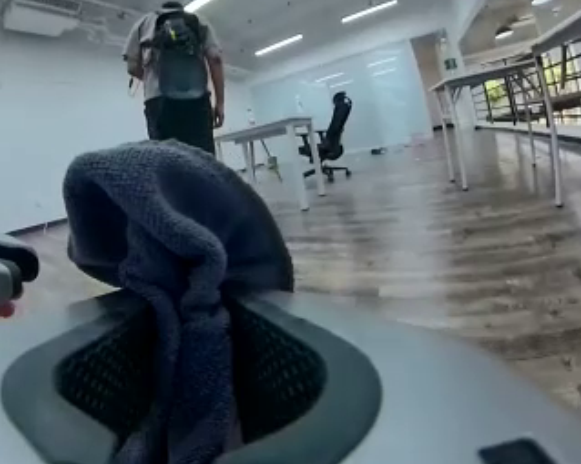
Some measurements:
Point (x=181, y=348) to point (x=204, y=190), how far in inches?
Answer:
approximately 2.3 inches
Quick check: how far is point (x=122, y=295) from point (x=223, y=348) in inches?
Answer:
approximately 1.6 inches
How much distance lies between point (x=193, y=393) and point (x=177, y=370), point to point in inches?
Answer:
approximately 0.5 inches
